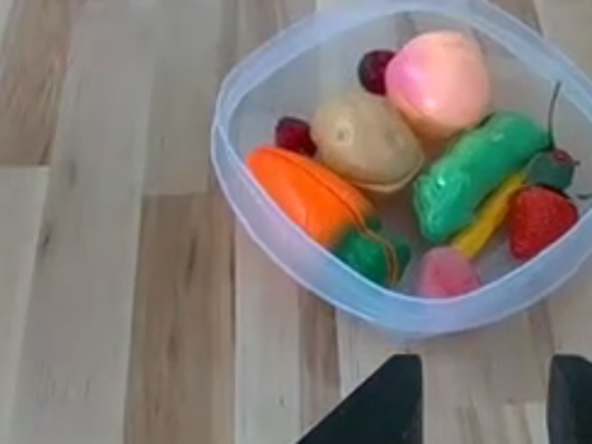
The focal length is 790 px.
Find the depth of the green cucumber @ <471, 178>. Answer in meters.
about 0.346 meters

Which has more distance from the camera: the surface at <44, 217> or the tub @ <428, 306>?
the surface at <44, 217>

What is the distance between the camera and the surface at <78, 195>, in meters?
about 0.396 meters

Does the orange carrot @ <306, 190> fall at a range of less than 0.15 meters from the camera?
no

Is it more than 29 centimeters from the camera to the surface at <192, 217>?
yes

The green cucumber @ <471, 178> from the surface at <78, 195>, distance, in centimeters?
about 18.7 centimeters

